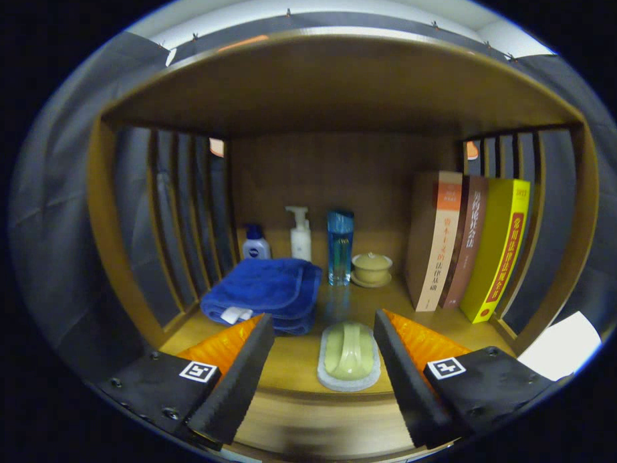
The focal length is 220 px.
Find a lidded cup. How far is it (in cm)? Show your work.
Location: (372, 269)
Opposite edges: (353, 270), (390, 270)
Size in pixels = 390 - 353 = 37 px
True size ~ 7.7 cm
Distance = focal length * true size / size in pixels = 220 * 7.7 / 37 = 45.8 cm
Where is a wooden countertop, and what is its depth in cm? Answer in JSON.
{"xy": [295, 366], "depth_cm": 24.0}
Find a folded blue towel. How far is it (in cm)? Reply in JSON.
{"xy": [265, 292], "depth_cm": 32.1}
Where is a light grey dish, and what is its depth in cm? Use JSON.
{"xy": [349, 357], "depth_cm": 20.5}
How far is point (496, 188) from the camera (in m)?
0.255
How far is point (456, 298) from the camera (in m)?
0.337
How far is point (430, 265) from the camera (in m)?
0.325
